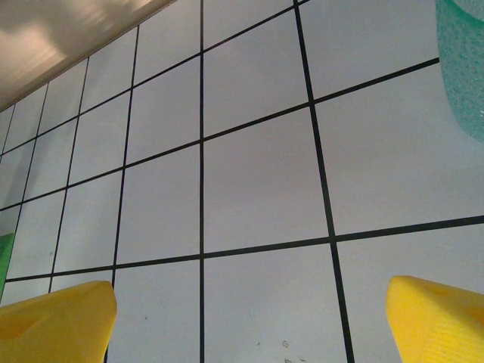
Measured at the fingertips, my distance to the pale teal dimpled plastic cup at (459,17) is 10.8 centimetres.
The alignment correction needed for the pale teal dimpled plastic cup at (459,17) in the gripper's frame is 6.5 centimetres to the right and 7.8 centimetres up.
